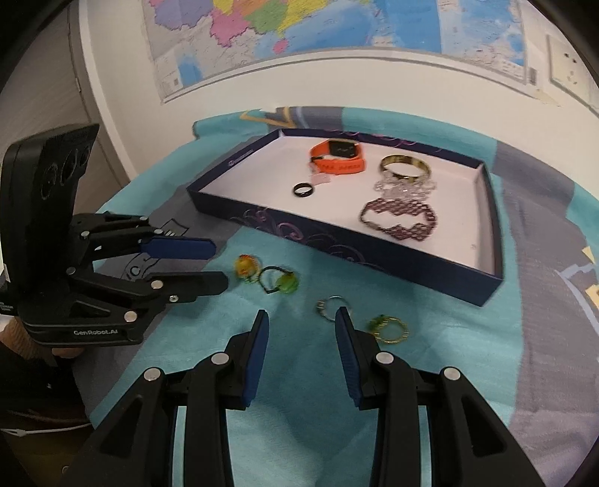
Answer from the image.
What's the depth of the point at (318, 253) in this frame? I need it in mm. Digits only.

175

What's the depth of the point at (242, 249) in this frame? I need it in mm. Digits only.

193

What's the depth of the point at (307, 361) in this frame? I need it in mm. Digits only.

123

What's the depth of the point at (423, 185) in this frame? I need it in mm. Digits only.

210

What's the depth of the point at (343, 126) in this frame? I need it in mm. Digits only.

337

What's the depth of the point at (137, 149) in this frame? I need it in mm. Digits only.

866

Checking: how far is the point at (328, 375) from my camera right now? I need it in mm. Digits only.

116

